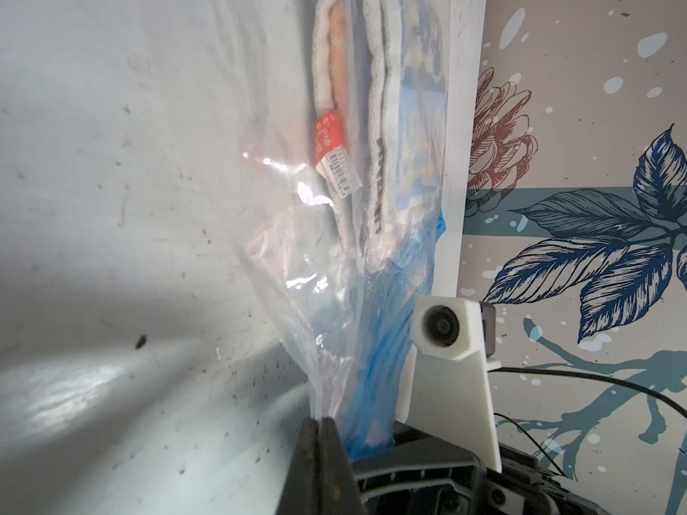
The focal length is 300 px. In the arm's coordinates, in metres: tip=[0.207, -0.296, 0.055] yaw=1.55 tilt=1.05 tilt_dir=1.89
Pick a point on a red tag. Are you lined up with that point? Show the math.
Red tag: pixel (328, 126)
Going straight down, the gripper lands at: (225, 390)
Offset right in the picture ≈ 0.055 m
Offset up in the picture ≈ 0.097 m
Picture right, in the arm's axes = (cos(yaw), sin(yaw)) = (cos(1.55), sin(1.55)) = (0.021, 1.000)
Picture up, in the arm's axes = (-sin(yaw), cos(yaw)) = (-1.000, 0.021)
Move = offset right · picture right + offset up · picture up = 0.055 · (0.021, 1.000) + 0.097 · (-1.000, 0.021) = (-0.096, 0.057) m
Target = tip + move = (0.207, -0.296) + (-0.096, 0.057) = (0.111, -0.239) m
Distance to move = √((-0.096)² + 0.057²) = 0.112 m
Lined up (within 0.02 m)? 0.112 ≥ 0.02, so no
